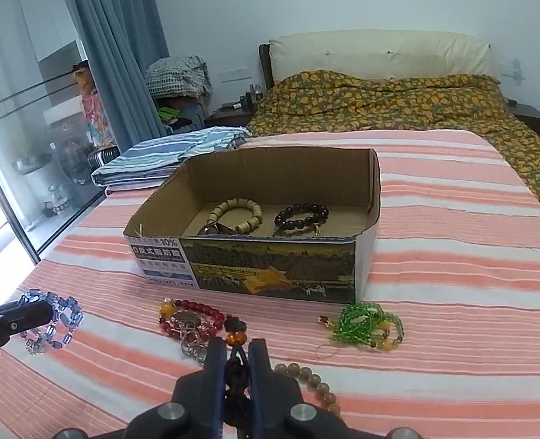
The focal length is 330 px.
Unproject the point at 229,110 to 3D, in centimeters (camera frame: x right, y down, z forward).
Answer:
(-31.6, -90.8, 261.0)

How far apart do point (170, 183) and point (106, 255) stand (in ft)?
0.529

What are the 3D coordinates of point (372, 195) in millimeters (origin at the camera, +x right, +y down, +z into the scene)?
(143, -35, 446)

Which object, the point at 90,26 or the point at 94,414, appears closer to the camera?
the point at 94,414

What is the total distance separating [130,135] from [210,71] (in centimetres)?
109.2

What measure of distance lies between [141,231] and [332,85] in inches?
76.29

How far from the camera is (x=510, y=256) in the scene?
13.20 inches

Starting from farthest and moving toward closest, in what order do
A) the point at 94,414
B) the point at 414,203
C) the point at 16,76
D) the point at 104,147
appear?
the point at 16,76, the point at 104,147, the point at 414,203, the point at 94,414

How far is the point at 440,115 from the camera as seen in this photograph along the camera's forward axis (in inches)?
67.64

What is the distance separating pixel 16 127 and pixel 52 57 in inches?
30.30

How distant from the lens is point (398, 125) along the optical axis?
1.646m

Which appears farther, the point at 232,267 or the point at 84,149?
the point at 84,149

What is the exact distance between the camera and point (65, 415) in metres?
0.243

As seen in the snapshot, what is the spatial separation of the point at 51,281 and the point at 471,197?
69.6 centimetres

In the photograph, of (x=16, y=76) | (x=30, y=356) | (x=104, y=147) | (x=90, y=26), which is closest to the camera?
(x=30, y=356)

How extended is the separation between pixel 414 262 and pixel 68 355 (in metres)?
0.427

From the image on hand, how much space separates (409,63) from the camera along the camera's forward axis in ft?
6.504

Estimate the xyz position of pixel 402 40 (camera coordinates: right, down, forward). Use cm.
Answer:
(94.4, -126.7, 194.2)

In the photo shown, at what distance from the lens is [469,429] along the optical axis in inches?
7.36

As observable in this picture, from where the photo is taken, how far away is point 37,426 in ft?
0.747

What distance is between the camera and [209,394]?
0.259 feet

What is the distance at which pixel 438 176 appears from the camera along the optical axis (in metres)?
0.533

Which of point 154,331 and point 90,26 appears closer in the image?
point 154,331
